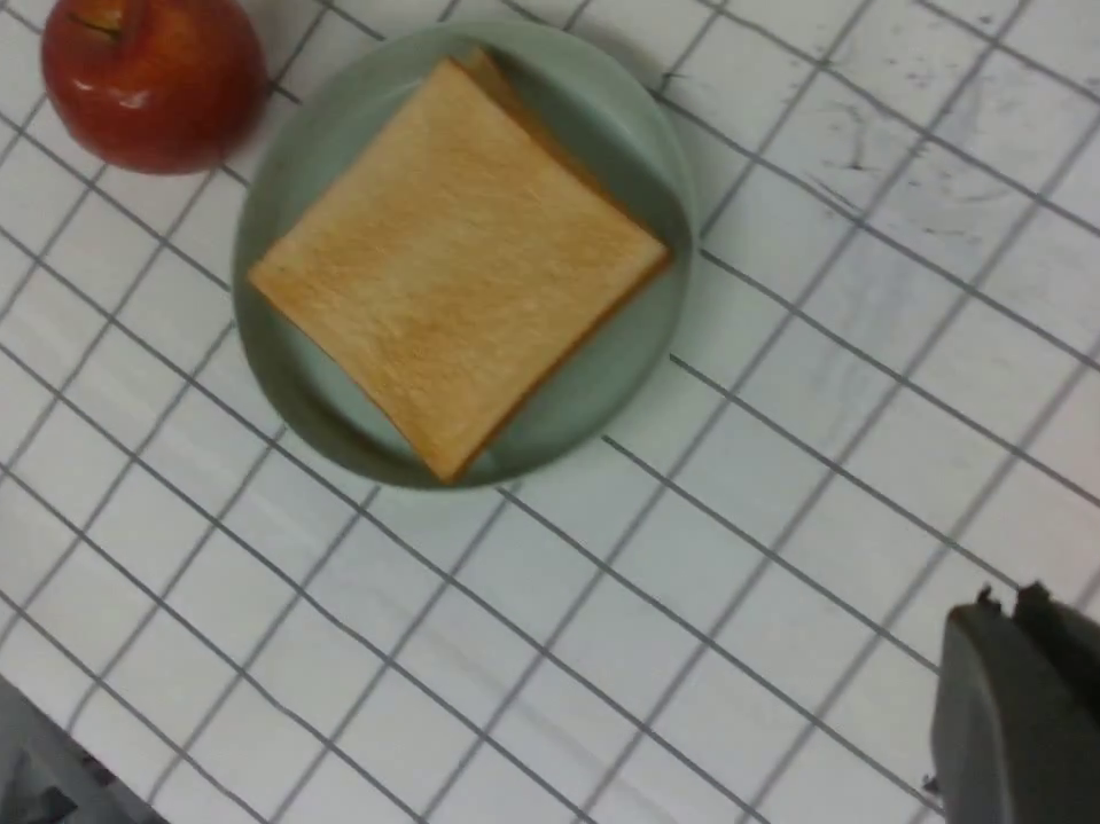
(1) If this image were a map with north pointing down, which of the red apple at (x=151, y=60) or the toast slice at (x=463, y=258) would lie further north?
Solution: The toast slice.
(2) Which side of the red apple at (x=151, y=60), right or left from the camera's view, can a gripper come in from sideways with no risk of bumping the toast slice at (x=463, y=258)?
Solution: Left.
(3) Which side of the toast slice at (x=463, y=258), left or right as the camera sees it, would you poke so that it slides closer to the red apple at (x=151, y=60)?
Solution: Right.
